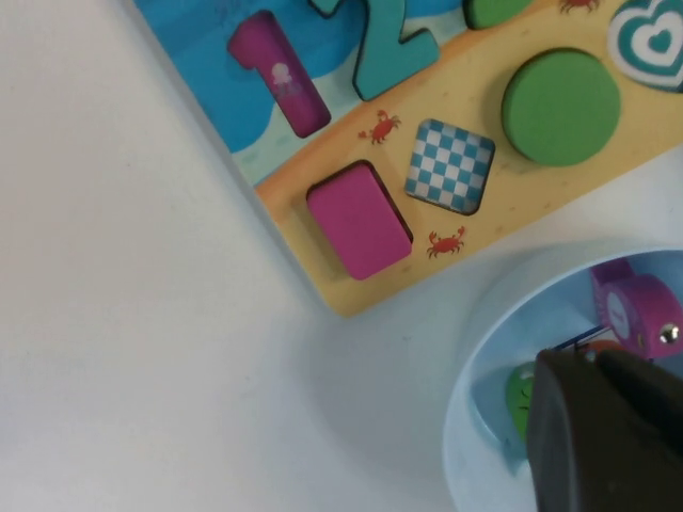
Judging from the image, how far is the long blue board at (x=470, y=117) from the green disc at (x=561, y=104)?
Answer: About 2.6 cm.
How wide is the green disc, for grasping purposes?
Answer: About 3.4 cm.
